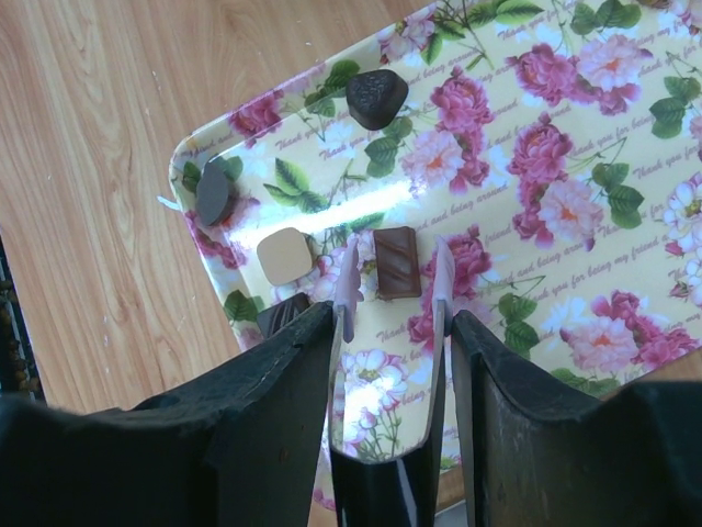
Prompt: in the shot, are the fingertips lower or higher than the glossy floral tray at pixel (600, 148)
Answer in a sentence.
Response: In the shot, the fingertips appear lower than the glossy floral tray at pixel (600, 148).

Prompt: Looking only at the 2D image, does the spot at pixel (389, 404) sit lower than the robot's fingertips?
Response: Yes.

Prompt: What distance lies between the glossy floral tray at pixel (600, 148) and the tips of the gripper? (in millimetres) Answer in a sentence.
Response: Measured from the fingertips, the glossy floral tray is 160 mm away.

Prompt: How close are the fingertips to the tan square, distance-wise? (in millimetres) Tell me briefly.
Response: Distance from the fingertips to the tan square: 117 mm.

